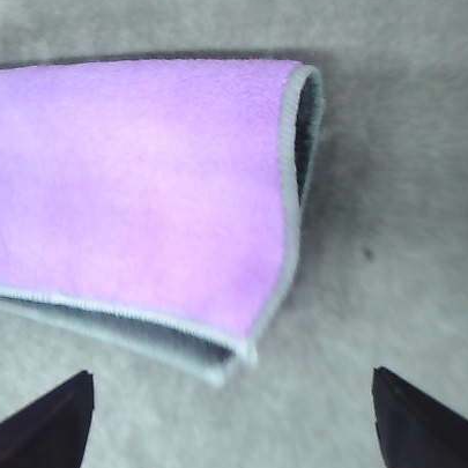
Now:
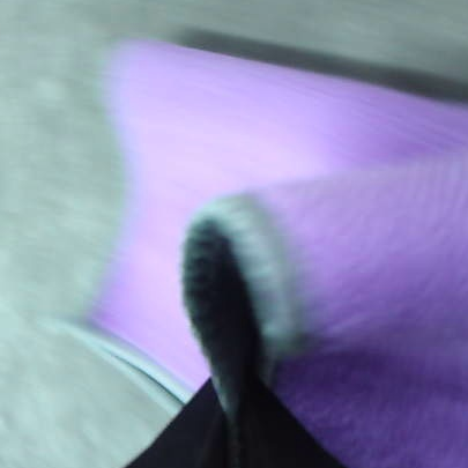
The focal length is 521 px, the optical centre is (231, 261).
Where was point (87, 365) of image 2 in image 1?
out of view
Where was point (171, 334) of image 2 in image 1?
out of view
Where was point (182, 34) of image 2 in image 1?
out of view
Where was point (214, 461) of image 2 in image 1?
on the gripper
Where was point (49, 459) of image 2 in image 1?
out of view
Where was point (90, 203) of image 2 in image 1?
out of view
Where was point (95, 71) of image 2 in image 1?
out of view
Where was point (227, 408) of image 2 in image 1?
on the gripper
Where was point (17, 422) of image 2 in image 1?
out of view
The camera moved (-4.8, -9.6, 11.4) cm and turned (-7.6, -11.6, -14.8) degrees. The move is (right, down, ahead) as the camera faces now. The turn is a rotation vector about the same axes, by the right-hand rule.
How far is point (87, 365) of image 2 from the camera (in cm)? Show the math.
Match in image 1: out of view, so can't triangulate
Estimated depth ≈ 24.1 cm
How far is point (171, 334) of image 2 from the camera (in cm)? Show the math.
Match in image 1: out of view, so can't triangulate
Estimated depth ≈ 18.6 cm
